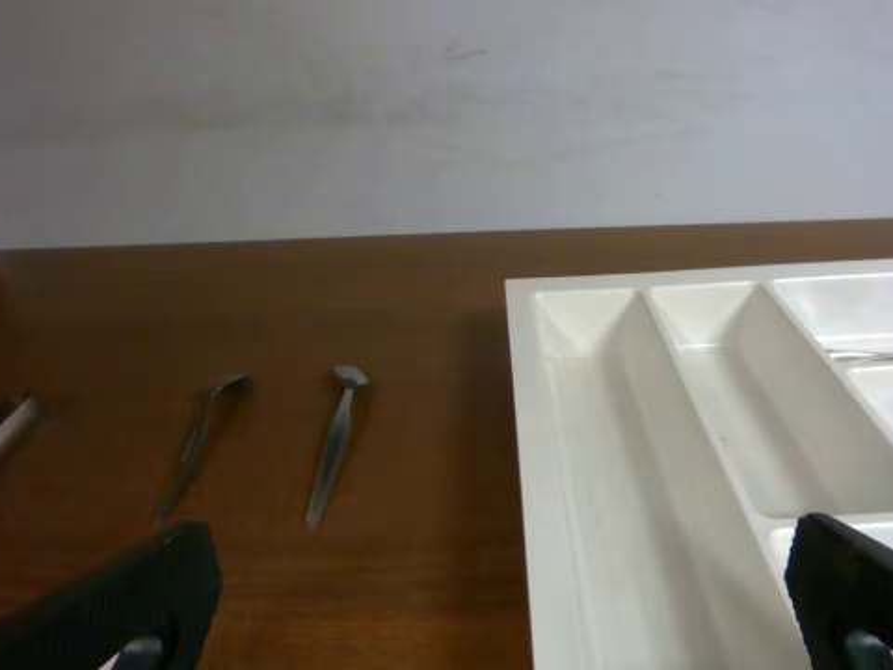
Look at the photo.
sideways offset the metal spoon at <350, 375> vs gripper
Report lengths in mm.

left by 109 millimeters

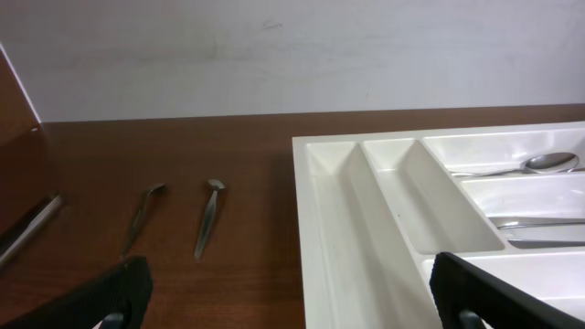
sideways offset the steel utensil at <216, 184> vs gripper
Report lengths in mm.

left by 109 millimeters

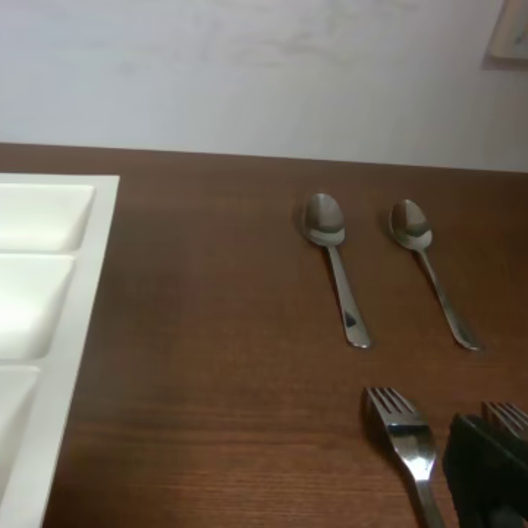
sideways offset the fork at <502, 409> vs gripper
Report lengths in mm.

right by 185 millimeters

